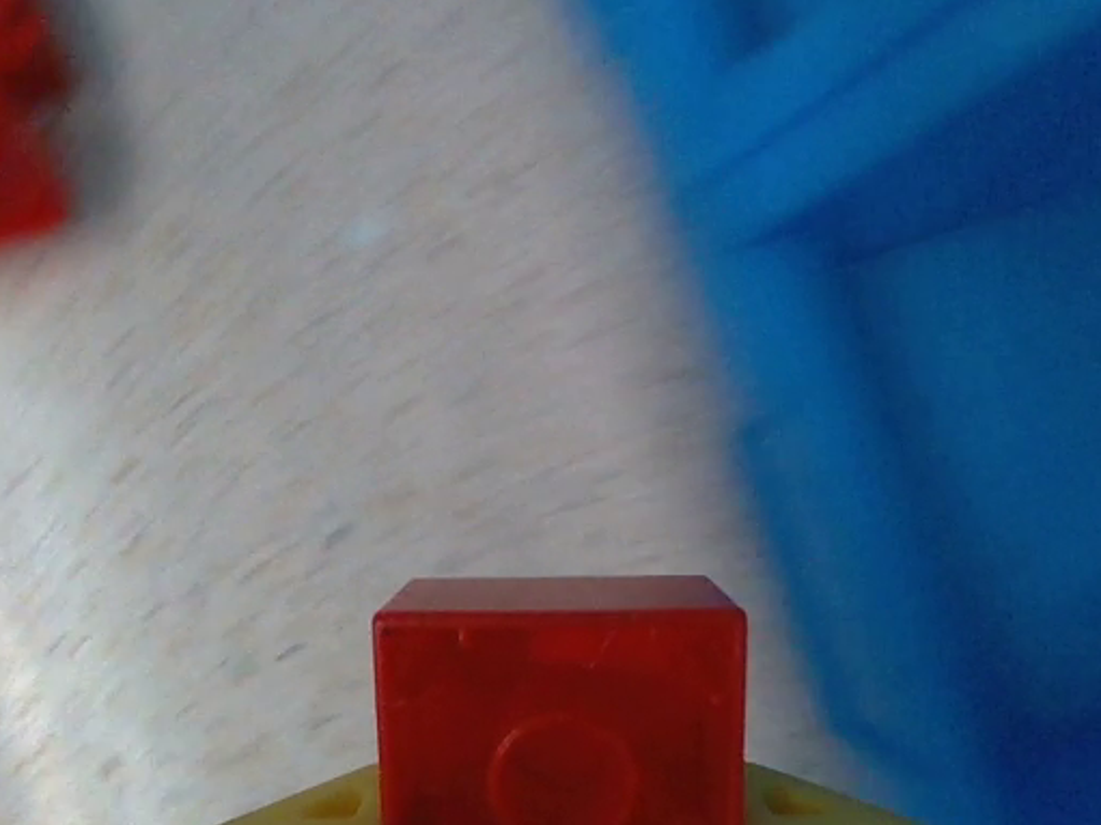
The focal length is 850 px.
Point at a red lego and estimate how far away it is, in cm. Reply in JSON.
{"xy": [561, 716], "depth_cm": 6.8}
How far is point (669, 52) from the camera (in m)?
0.152
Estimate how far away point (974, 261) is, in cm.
20.8
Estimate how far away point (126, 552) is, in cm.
19.4
